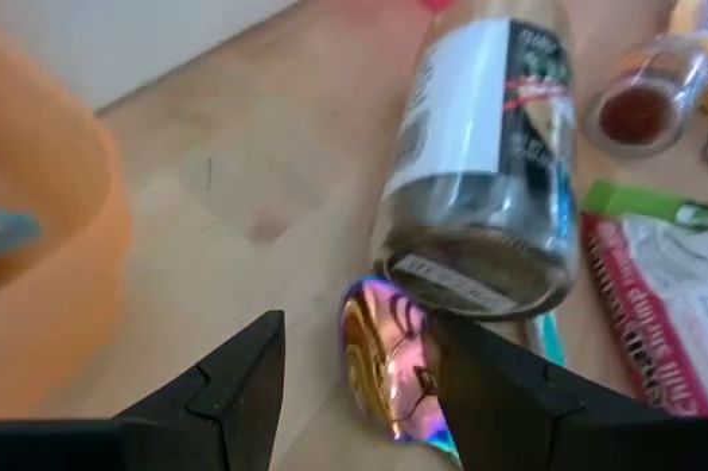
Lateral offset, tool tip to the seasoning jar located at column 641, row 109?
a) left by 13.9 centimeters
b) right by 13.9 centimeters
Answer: b) right by 13.9 centimeters
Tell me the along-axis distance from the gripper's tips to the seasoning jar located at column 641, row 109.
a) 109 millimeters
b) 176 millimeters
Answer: a) 109 millimeters
